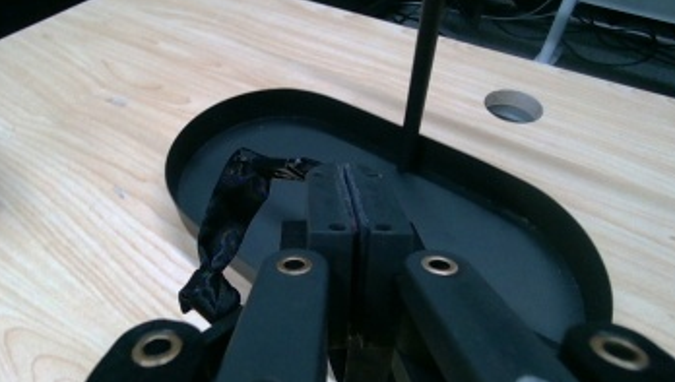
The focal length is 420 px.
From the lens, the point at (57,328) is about 24 cm away.
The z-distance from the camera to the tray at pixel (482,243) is 28 cm.
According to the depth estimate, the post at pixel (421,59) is 25 cm from the camera.
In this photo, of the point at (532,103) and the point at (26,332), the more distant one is the point at (532,103).
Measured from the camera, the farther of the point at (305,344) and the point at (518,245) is the point at (518,245).
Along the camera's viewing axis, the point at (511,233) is 29 cm out.
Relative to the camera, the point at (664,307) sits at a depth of 26 cm.
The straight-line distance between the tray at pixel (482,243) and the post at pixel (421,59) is 12 cm.
